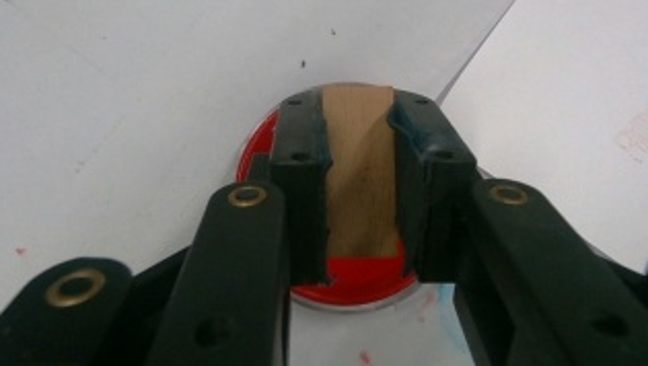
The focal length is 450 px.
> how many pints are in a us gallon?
there are 8 pints in a us gallon.
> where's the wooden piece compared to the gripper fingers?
it's held between the two gripper fingers.
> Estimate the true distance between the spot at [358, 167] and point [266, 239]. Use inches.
roughly 1.6 inches
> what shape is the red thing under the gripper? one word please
round
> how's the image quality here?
a bit soft and grainy
